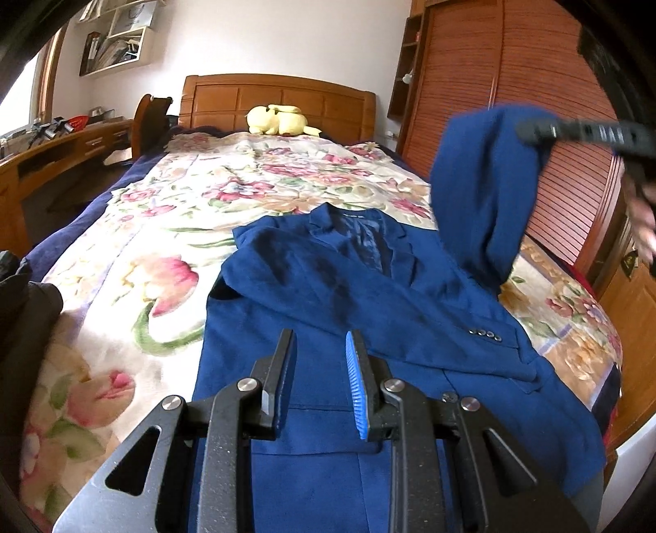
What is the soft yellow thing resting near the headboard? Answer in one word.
Toy
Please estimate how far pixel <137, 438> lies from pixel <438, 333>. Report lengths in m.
0.32
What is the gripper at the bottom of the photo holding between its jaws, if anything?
Nothing
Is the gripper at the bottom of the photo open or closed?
Open
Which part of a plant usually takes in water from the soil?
The roots
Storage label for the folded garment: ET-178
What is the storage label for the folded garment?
ET-178
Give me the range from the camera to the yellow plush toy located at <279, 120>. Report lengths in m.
1.30
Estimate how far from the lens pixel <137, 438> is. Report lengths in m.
0.05
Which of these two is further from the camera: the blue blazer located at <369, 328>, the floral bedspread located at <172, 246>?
floral bedspread
